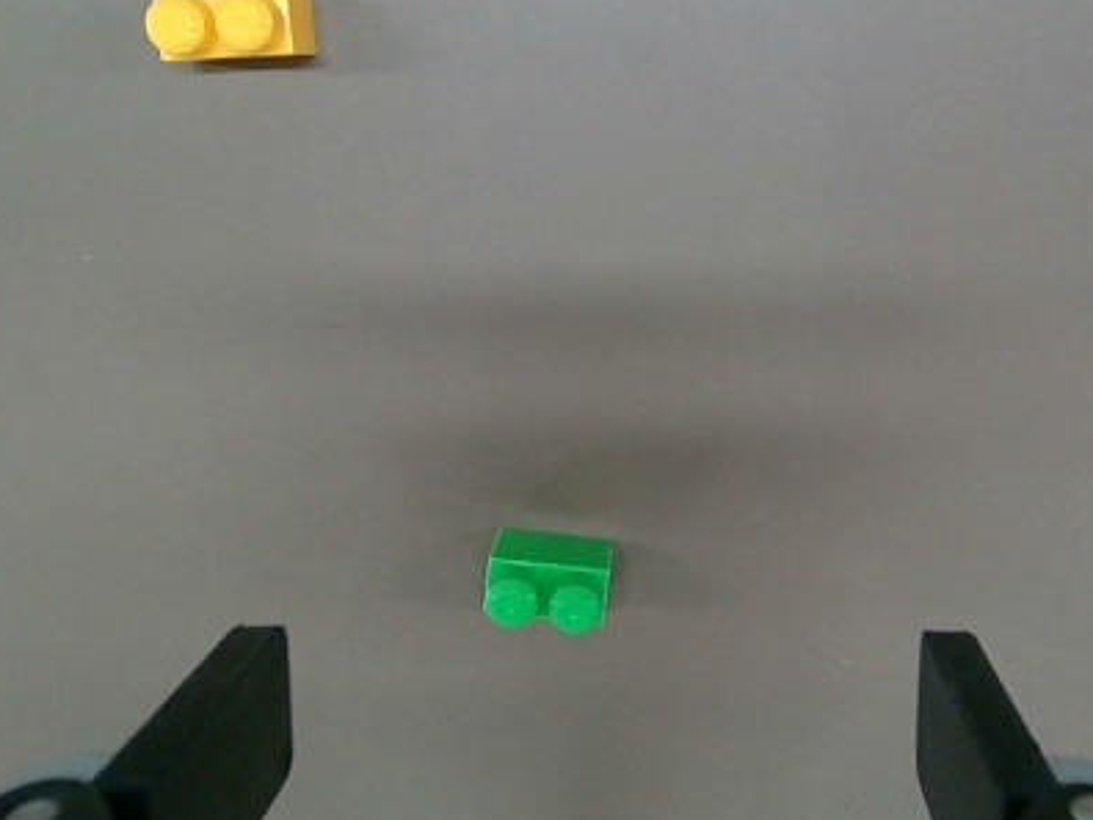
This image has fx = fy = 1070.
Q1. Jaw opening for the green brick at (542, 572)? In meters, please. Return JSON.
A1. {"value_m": 0.043}

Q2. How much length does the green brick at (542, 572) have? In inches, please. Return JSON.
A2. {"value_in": 2.5}

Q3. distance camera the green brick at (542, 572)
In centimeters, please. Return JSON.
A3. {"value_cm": 55.4}

